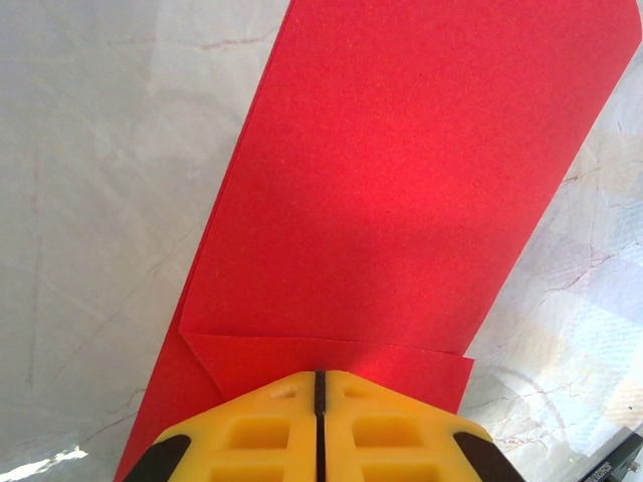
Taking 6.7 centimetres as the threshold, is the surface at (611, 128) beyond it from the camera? Yep
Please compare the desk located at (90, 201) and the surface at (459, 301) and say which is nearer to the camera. desk located at (90, 201)
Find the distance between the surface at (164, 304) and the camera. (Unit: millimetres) 64
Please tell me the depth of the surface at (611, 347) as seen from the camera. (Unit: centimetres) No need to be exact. 23
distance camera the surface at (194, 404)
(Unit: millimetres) 76
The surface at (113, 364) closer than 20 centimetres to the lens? Yep
